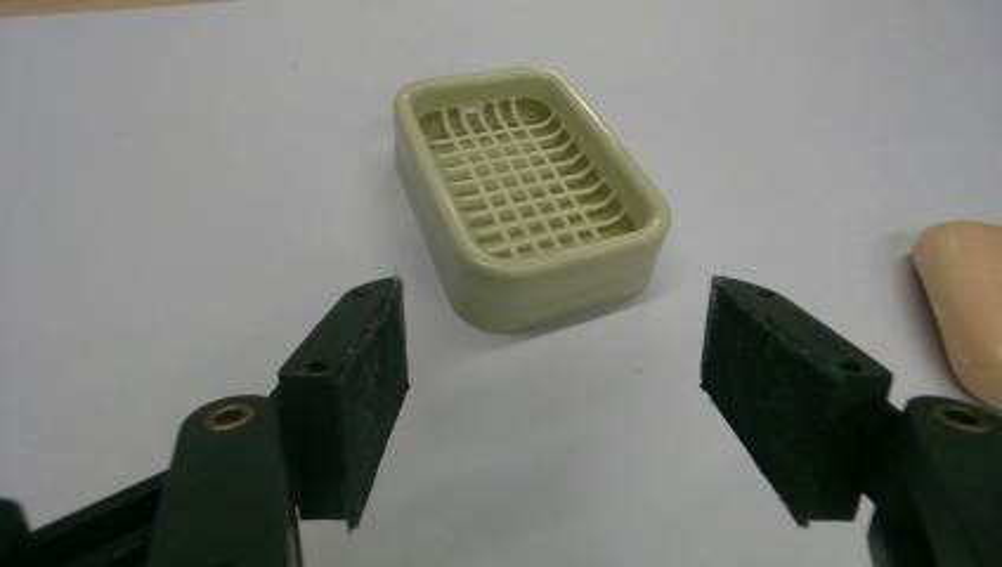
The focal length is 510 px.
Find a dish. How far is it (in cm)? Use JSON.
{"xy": [528, 209], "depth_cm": 21.1}
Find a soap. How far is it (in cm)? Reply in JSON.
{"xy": [967, 303], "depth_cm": 18.9}
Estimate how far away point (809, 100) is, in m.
0.31
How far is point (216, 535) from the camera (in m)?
0.05
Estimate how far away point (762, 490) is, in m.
0.16
